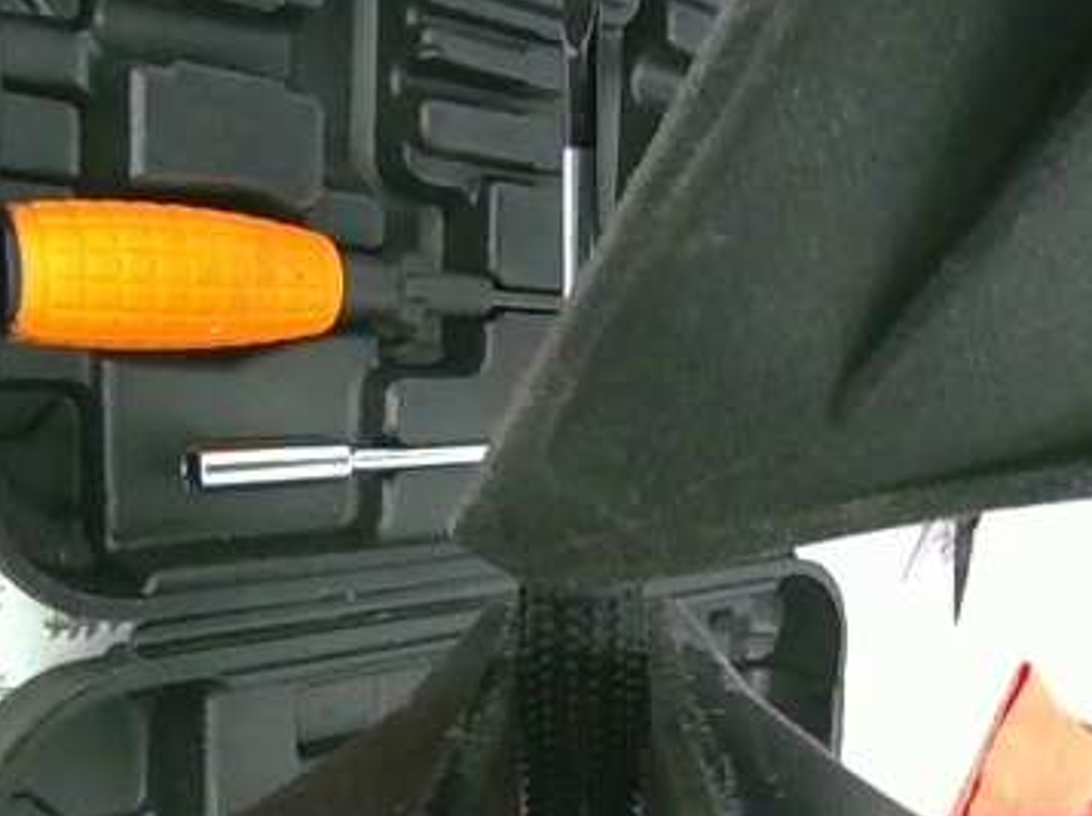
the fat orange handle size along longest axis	2.4 inches
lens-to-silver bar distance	9.7 inches
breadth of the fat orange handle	1.0 inches
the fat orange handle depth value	8.2 inches
